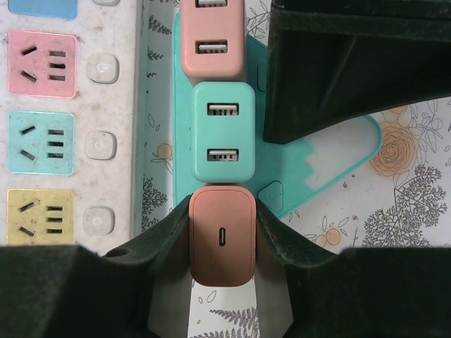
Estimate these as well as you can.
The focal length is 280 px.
If the teal socket block located at (x=41, y=137) were spun around to face directly toward the teal power strip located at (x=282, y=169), which side of the picture would it be facing, right or left?
right
Which way should the teal socket block located at (x=41, y=137) slide to get farther from the centre of the photo, left or right?
left
